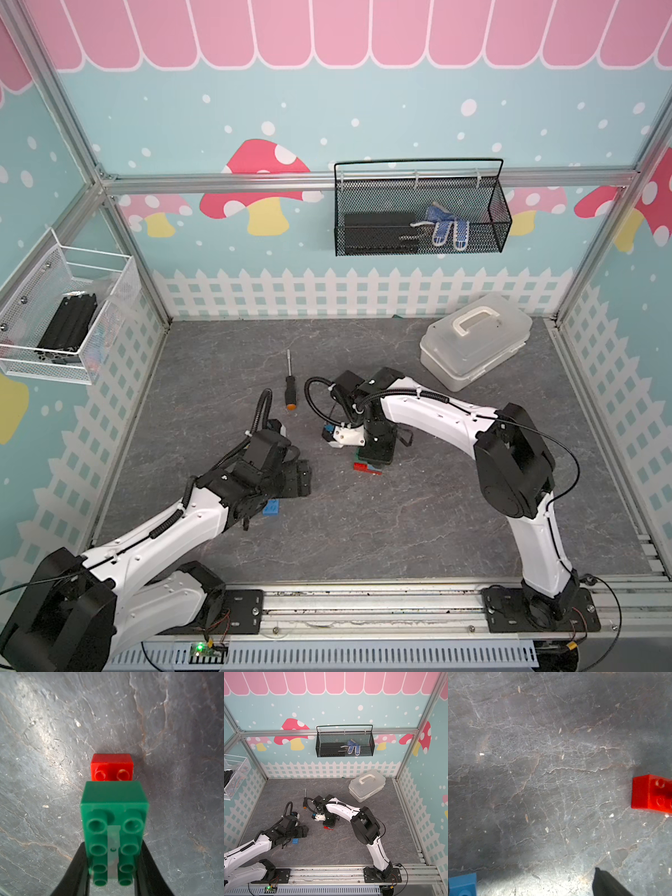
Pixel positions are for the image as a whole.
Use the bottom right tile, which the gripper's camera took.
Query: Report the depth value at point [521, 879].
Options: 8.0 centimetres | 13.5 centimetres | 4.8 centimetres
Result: 13.5 centimetres
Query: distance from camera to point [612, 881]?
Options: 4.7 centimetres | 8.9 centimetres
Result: 8.9 centimetres
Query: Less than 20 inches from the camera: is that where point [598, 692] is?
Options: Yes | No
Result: Yes
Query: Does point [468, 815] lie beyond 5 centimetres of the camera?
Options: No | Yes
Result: Yes
